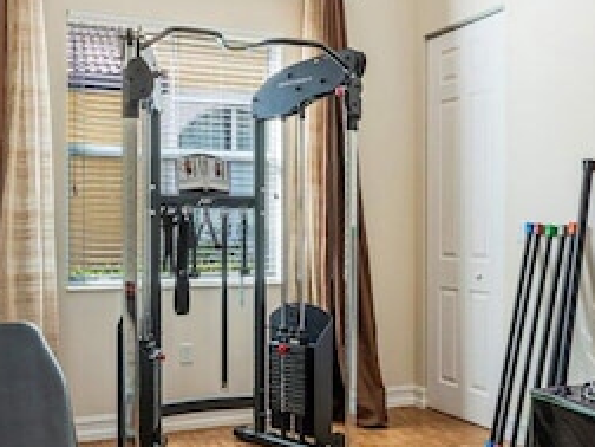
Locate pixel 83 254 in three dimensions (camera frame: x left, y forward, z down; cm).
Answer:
(118, 415, 17)

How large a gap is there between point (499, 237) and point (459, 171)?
0.54m

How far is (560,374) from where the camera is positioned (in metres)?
3.57

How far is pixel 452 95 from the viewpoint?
468 cm

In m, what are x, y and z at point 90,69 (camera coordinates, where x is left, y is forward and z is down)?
(1.14, 4.18, -0.84)

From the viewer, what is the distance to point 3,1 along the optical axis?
3.77 m

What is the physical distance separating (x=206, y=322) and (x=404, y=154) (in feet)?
5.46

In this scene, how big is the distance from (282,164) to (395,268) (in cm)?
99

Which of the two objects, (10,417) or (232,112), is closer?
(10,417)

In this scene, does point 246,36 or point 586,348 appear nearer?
point 586,348

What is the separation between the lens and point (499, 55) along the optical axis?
430 centimetres

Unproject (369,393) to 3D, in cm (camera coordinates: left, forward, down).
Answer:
(-42, 451, 101)

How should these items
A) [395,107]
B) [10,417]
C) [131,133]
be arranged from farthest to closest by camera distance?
[395,107] > [131,133] > [10,417]

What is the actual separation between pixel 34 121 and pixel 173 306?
1213mm

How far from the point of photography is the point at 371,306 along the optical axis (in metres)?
4.67

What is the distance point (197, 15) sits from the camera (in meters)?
4.39

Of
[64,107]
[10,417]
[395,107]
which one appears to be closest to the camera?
[10,417]

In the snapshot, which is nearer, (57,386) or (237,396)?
(57,386)

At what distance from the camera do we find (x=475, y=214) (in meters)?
4.47

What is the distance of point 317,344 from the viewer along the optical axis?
147 inches

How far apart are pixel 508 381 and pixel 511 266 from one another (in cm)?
64

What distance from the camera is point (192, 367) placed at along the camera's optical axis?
4362mm

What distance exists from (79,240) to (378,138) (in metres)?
1.96
